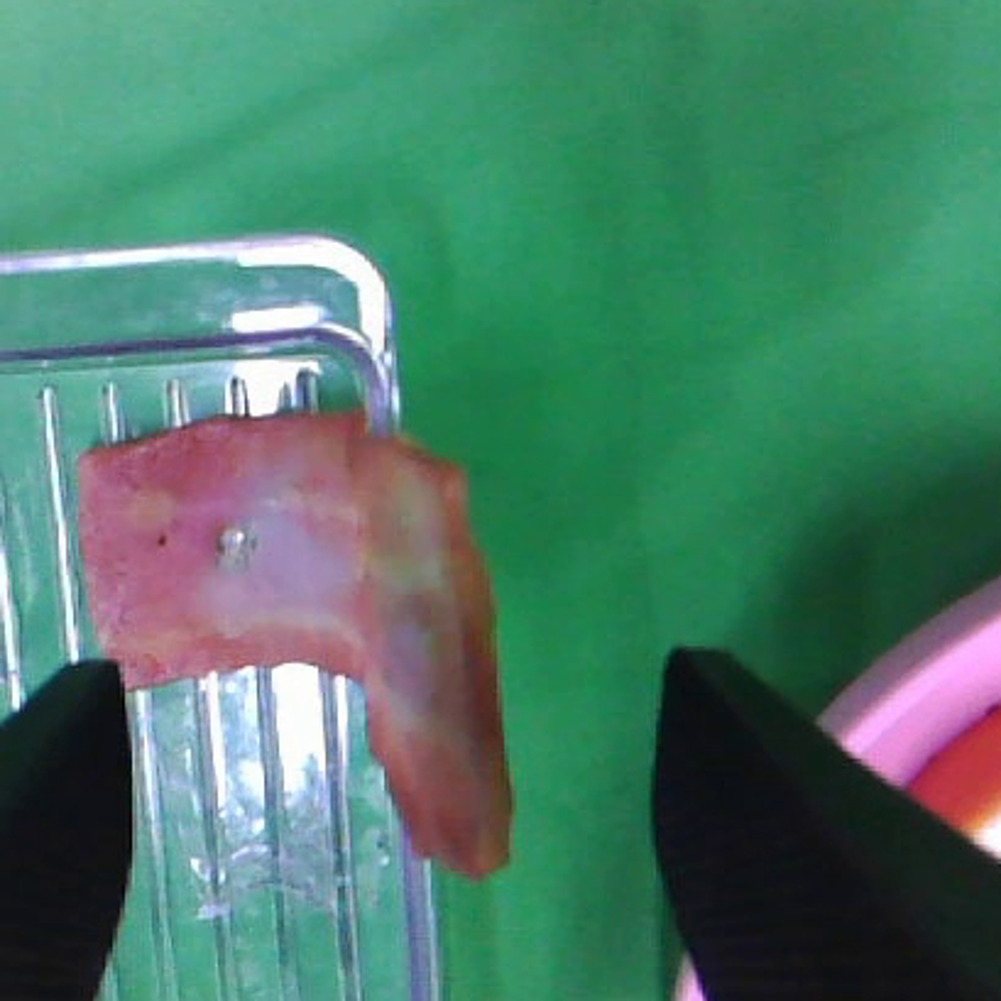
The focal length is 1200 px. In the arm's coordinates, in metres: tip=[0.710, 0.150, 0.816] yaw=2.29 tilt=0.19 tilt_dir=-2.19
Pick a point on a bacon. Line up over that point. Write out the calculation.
Bacon: at (294, 588)
Going straight down, the gripper lands at: (387, 715)
Gap right in the image ≈ -0.017 m
Gap up in the image ≈ -0.010 m (measured in the arm's xy plane; from this camera angle, the point appears above the landing spot)
Image right, in the arm's axes = (cos(yaw), sin(yaw)) = (cos(2.29), sin(2.29)) = (-0.659, 0.752)
Image up, in the arm's axes = (-sin(yaw), cos(yaw)) = (-0.752, -0.659)
Move = gap right × image right + gap up × image up = -0.017 × (-0.659, 0.752) + (-0.010) × (-0.752, -0.659) = (0.019, -0.006) m
Target = tip + move = (0.710, 0.150) + (0.019, -0.006) = (0.729, 0.144) m
Length of the move = √(0.019² + (-0.006)²) = 0.01992 m
Already lined up (within 0.02 m)? 0.01992 < 0.02, so yes
